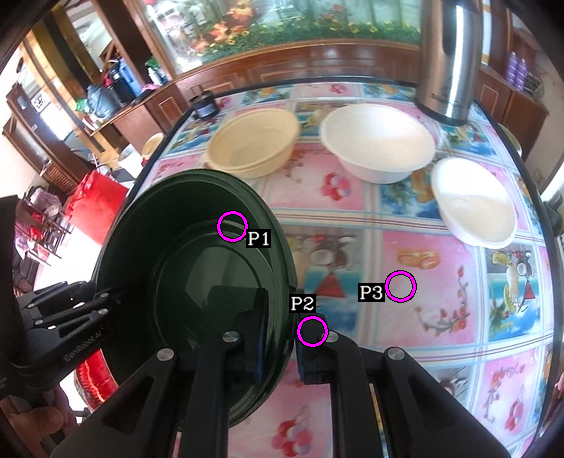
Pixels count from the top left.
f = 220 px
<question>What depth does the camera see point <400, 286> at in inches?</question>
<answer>roughly 7.6 inches</answer>
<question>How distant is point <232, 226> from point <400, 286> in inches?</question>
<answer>roughly 6.7 inches</answer>
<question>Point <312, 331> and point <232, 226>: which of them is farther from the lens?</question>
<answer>point <232, 226></answer>
